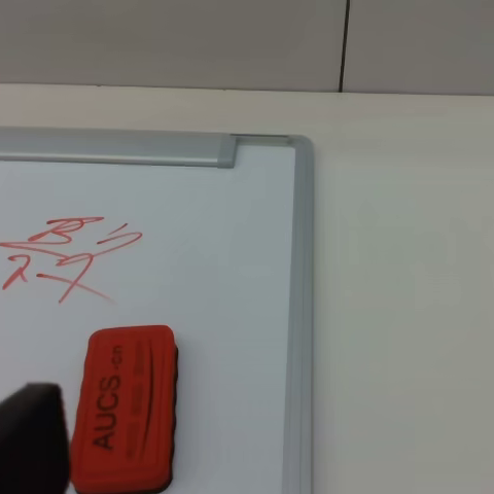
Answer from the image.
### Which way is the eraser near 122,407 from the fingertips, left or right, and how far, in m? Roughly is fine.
Left by 0.10 meters

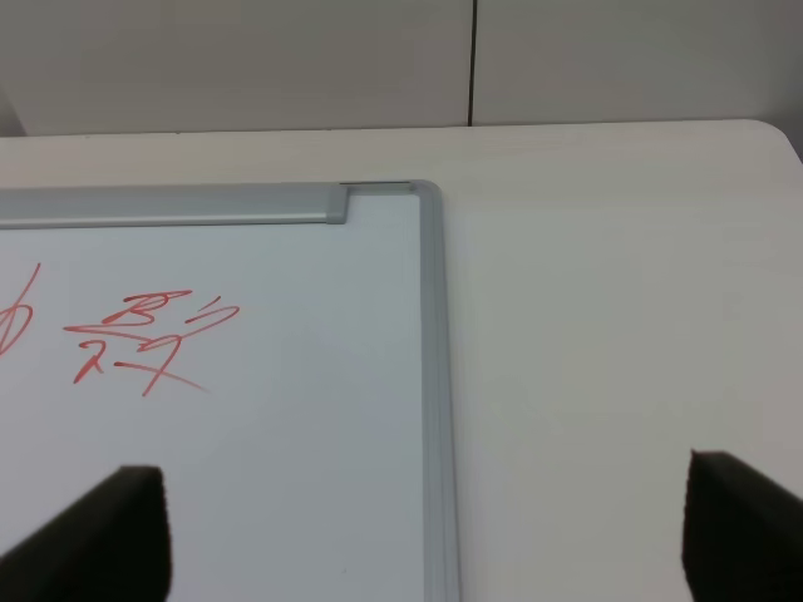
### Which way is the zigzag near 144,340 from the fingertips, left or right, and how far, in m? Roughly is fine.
Left by 0.16 meters

